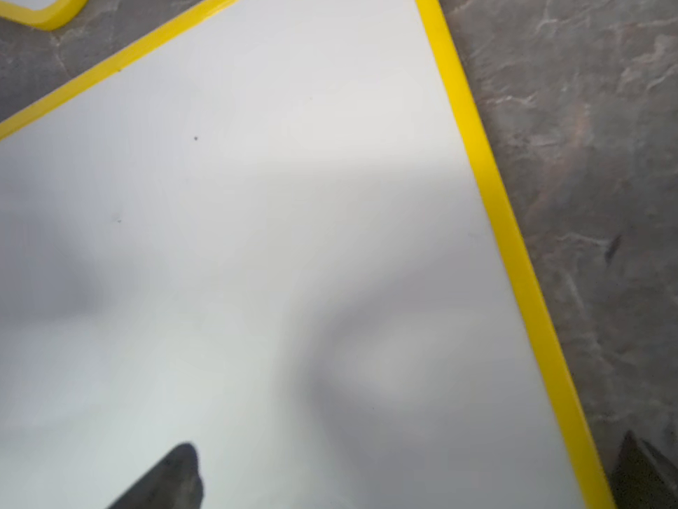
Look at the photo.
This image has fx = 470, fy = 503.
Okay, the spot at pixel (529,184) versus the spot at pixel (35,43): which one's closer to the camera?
the spot at pixel (529,184)
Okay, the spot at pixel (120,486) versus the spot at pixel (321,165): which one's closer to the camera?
the spot at pixel (321,165)
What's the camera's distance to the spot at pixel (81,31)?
0.183 m
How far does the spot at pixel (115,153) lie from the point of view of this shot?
0.167 m
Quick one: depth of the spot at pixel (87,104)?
0.176 m
